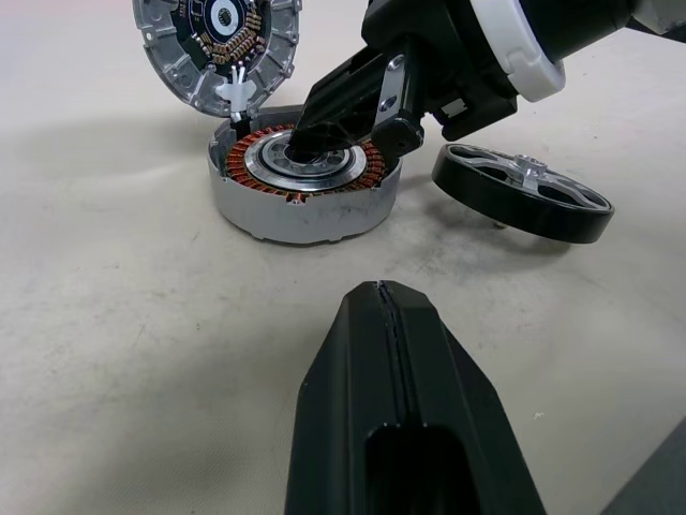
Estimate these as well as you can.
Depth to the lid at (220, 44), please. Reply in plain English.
The lid at (220, 44) lies at roughly 8.1 in from the camera.
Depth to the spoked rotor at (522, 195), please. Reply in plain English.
The spoked rotor at (522, 195) lies at roughly 6.6 in from the camera.
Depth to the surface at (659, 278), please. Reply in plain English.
The surface at (659, 278) lies at roughly 7.5 in from the camera.
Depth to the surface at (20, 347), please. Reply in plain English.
The surface at (20, 347) lies at roughly 5.6 in from the camera.
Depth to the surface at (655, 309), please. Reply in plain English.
The surface at (655, 309) lies at roughly 6.9 in from the camera.
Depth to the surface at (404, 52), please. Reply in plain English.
The surface at (404, 52) lies at roughly 5.4 in from the camera.
